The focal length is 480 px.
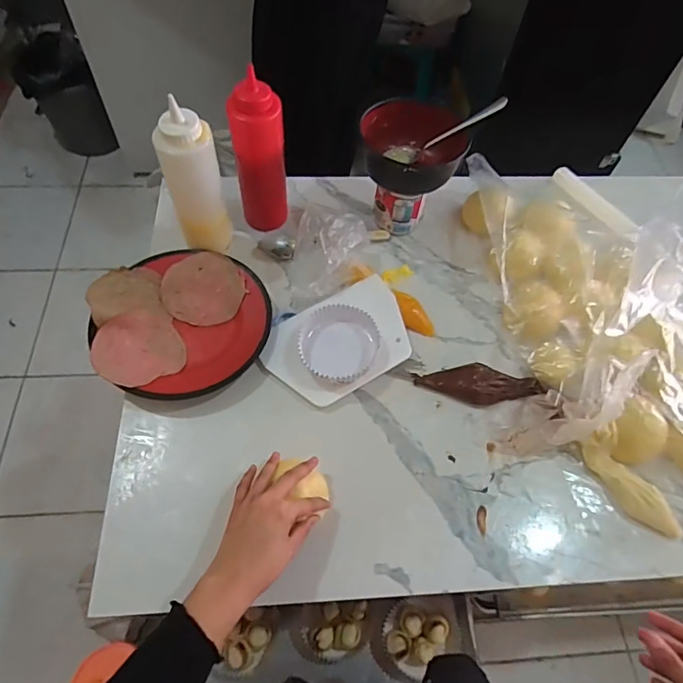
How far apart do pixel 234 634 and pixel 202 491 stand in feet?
0.78

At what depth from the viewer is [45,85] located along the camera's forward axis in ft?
5.73

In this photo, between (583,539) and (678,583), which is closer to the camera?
(583,539)

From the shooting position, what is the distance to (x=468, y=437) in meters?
0.57

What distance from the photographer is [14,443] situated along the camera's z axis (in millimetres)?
1400

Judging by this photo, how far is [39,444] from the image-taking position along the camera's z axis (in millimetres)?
1397

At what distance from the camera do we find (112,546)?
1.616ft

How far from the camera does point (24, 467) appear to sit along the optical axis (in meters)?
1.37

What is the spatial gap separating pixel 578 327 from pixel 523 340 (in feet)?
0.22

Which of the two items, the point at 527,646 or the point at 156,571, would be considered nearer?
the point at 156,571

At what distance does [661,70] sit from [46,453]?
2069 mm

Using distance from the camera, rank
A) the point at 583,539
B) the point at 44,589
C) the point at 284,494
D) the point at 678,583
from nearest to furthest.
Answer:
the point at 284,494, the point at 583,539, the point at 678,583, the point at 44,589

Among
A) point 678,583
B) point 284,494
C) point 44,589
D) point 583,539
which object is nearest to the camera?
point 284,494

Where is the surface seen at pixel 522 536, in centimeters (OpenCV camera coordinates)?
(19.4, 21.0, 51.9)

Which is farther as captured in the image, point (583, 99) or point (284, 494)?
point (583, 99)

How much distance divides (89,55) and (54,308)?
2.621ft

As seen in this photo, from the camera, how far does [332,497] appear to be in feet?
1.75

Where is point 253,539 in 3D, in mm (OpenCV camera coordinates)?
(-78, 176, 430)

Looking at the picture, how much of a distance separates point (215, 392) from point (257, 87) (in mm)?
357

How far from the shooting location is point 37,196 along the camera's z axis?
1.84m

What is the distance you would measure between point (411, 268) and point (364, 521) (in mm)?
355

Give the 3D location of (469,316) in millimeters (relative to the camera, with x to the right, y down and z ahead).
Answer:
(175, -35, 660)

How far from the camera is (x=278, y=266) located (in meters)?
0.69
